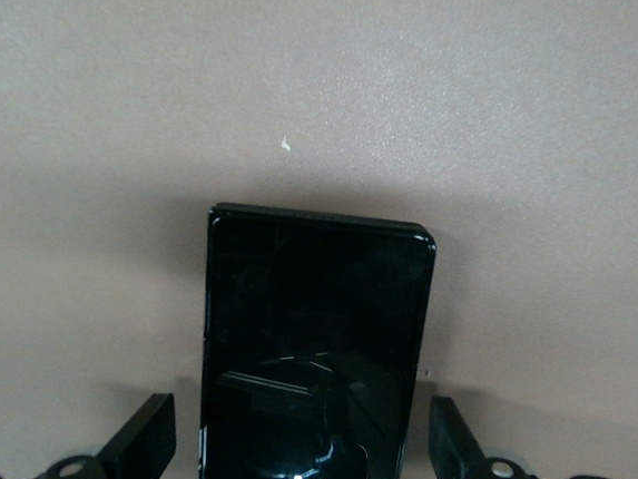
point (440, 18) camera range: 5 inches
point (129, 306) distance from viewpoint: 6 inches
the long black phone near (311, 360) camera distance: 5 inches
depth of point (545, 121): 5 inches
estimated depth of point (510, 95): 5 inches
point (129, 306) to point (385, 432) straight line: 4 inches
